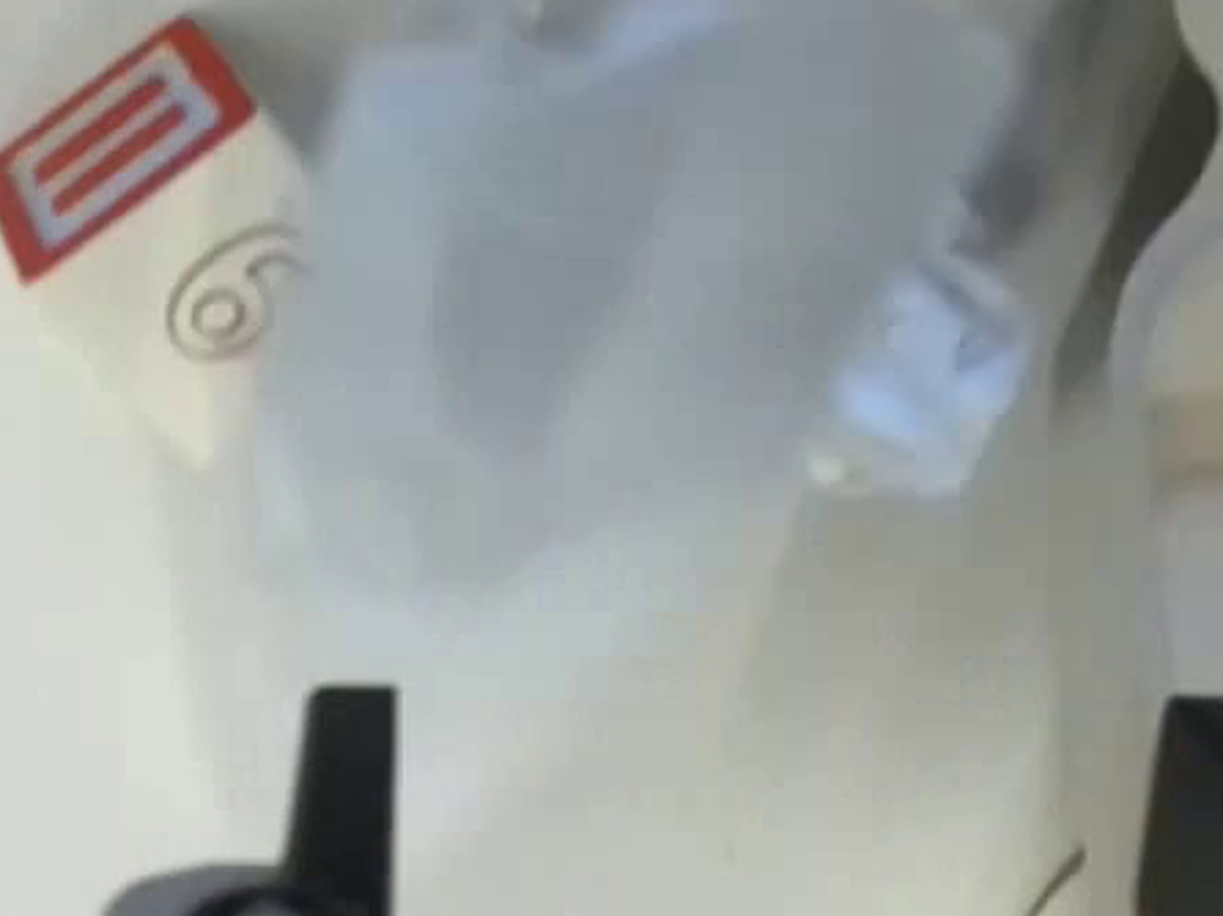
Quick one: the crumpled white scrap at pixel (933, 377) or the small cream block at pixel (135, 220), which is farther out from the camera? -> the crumpled white scrap
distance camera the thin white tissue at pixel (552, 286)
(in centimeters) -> 24.7 cm
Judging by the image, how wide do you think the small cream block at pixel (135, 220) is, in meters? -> 0.032 m
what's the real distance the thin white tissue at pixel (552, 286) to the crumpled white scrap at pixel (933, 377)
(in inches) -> 2.5 in
